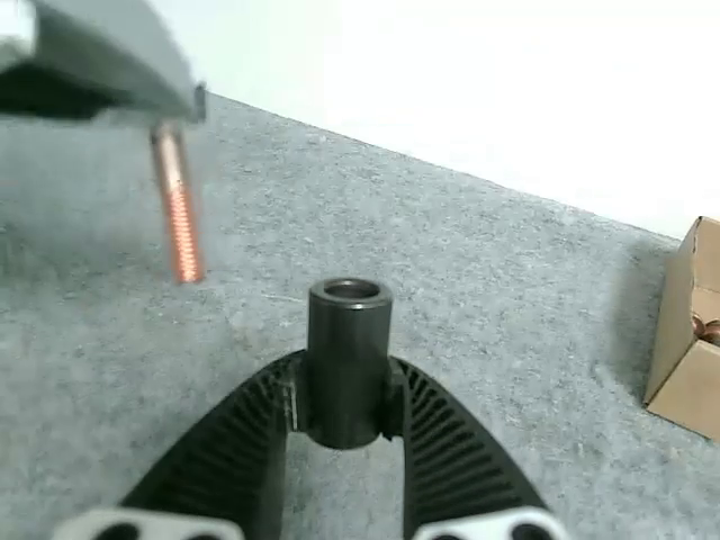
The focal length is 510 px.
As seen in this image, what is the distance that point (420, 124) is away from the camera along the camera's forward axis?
0.469m

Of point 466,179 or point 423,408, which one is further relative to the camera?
point 466,179

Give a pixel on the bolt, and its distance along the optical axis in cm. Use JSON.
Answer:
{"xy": [177, 201], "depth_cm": 14.5}

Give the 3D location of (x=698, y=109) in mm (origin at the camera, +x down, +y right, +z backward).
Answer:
(-117, 236, -370)

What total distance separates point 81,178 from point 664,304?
42.5 cm

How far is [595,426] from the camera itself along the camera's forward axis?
0.258m

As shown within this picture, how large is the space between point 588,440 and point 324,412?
0.185 metres

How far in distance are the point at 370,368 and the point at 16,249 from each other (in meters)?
0.294

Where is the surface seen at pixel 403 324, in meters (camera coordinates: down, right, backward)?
(0.032, 0.018, -0.300)

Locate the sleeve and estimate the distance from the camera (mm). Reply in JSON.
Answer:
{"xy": [350, 360], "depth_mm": 112}

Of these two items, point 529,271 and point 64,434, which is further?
point 529,271

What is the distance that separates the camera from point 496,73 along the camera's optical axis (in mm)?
418

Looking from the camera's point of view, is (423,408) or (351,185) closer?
(423,408)

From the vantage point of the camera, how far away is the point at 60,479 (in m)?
0.203

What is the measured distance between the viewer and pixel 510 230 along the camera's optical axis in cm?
39.8

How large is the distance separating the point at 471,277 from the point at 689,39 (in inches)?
8.82

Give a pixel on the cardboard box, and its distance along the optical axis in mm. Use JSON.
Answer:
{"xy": [689, 326], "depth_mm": 257}

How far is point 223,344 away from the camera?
26.9 centimetres

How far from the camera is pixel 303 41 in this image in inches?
18.90

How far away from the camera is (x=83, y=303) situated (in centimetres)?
28.2
